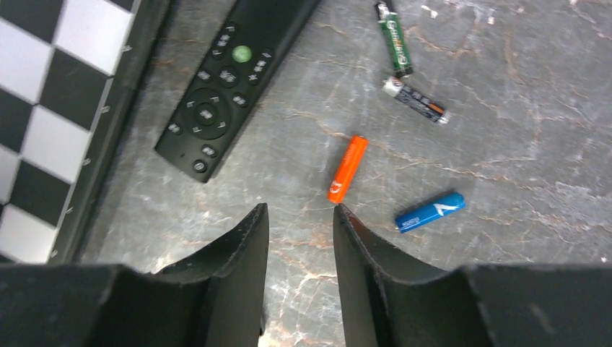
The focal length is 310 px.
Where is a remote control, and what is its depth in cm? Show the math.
Pixel: (264, 23)
Opposite edges: (205, 57), (262, 92)
Size in pixels = sqrt((262 - 205)^2 + (92 - 57)^2) = 67 px
True size ≈ 3.7 cm
Depth = focal length * true size / size in pixels = 310 * 3.7 / 67 = 17.1 cm
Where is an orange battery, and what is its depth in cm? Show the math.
Pixel: (338, 188)
Opposite edges: (332, 202), (361, 137)
Size in pixels = sqrt((361 - 332)^2 + (202 - 137)^2) = 71 px
True size ≈ 4.3 cm
Depth = focal length * true size / size in pixels = 310 * 4.3 / 71 = 18.8 cm
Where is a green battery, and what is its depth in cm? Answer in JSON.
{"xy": [390, 32], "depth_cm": 16.9}
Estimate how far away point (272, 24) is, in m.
0.169
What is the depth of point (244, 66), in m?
0.174
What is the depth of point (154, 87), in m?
0.194
